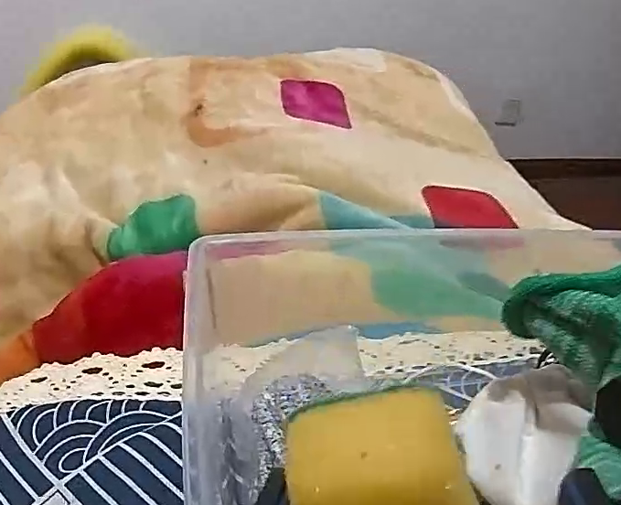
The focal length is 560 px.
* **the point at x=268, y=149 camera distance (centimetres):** 57.4
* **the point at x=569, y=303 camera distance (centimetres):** 14.8
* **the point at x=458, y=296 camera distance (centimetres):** 25.1
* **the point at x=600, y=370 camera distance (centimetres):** 13.8
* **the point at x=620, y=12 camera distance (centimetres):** 162.2
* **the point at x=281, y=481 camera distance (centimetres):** 10.6
